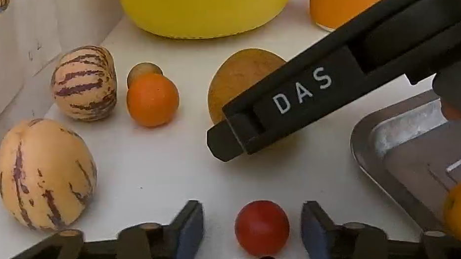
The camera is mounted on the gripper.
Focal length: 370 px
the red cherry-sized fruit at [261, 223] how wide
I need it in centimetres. 2.3 cm
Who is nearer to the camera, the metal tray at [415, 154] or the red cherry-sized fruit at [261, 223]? the red cherry-sized fruit
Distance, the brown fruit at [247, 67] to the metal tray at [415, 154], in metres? 0.112 m
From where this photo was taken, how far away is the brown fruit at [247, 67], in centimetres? 19.3 cm
